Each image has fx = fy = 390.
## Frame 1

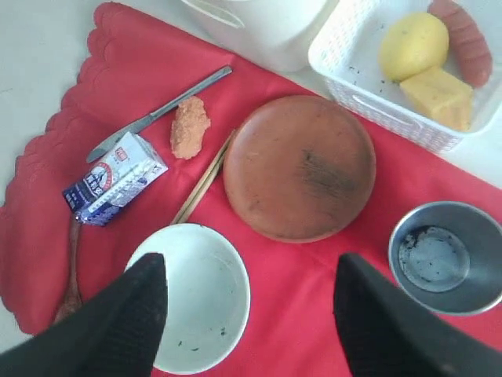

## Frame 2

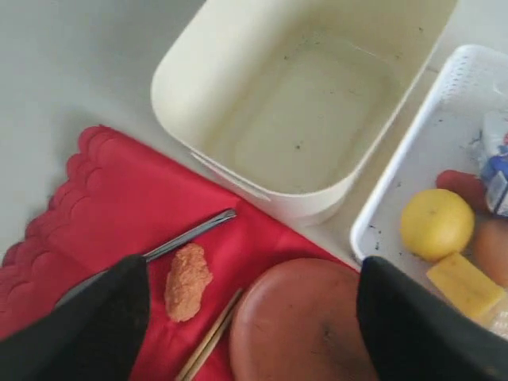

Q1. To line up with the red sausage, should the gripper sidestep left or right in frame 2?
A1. right

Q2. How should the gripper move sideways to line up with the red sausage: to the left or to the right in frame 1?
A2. right

